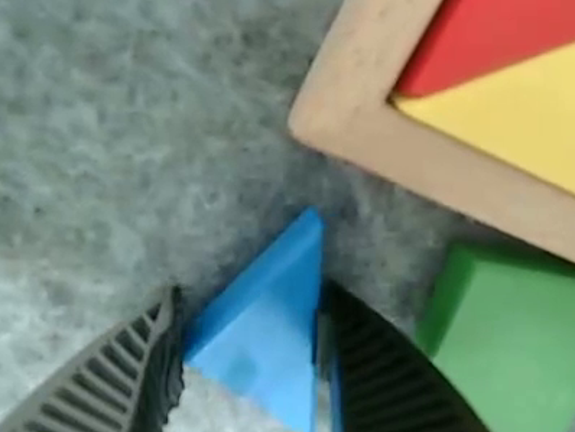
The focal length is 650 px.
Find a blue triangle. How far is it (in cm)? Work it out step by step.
Pixel: (267, 322)
Opposite edges: (196, 317), (316, 323)
Apparent span = √((316 − 196)² + (323 − 317)²) = 120 px
True span ≈ 2.2 cm
Distance from the camera = focal length × true span ÷ apparent span = 650 × 2.2 ÷ 120 = 11.9 cm
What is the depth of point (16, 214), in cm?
10.6
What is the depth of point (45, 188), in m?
0.10
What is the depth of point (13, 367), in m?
0.12
